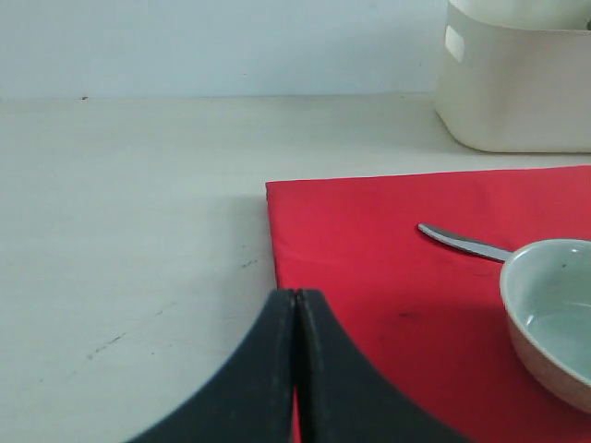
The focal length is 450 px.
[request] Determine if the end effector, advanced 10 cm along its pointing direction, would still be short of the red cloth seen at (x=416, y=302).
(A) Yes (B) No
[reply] A
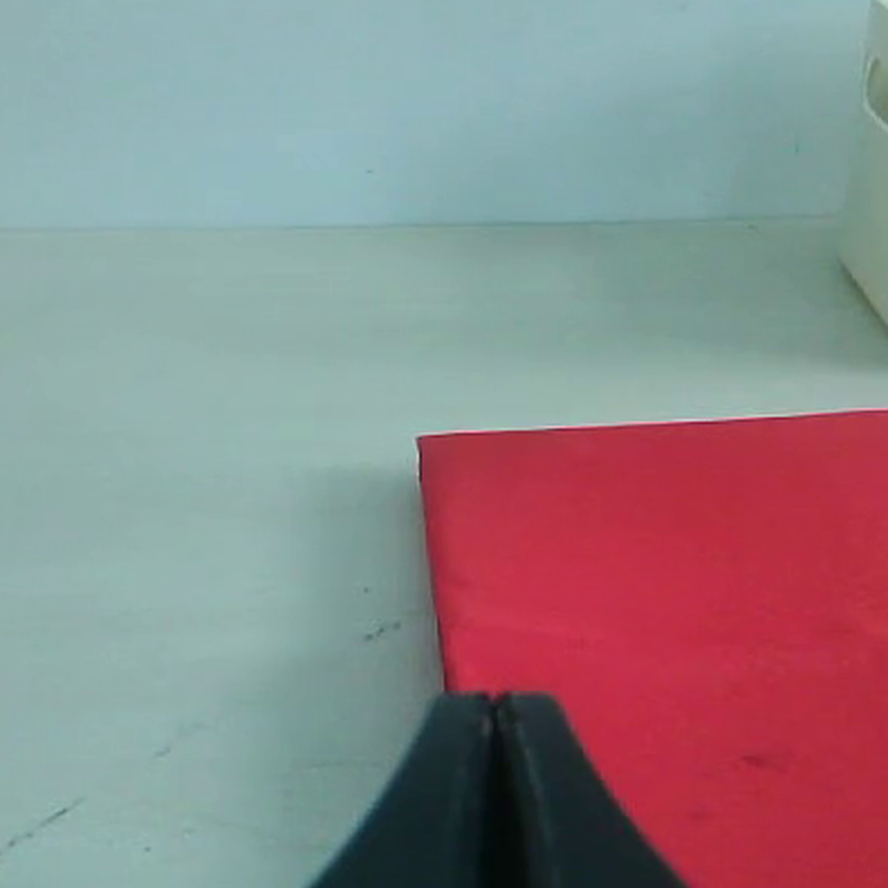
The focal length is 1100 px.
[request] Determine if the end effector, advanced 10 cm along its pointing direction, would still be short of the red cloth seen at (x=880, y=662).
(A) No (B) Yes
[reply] B
